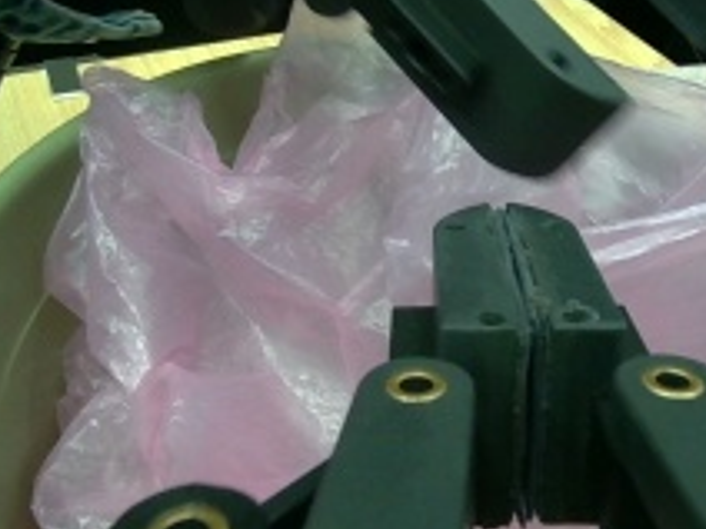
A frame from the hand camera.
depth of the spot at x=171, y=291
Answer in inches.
6.9 in

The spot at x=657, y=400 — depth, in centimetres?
6.5 cm

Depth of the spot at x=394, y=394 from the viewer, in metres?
0.069 m

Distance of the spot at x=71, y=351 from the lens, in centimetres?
19.6 cm

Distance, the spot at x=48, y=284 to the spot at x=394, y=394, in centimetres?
14.1 cm

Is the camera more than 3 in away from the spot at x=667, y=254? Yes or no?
yes

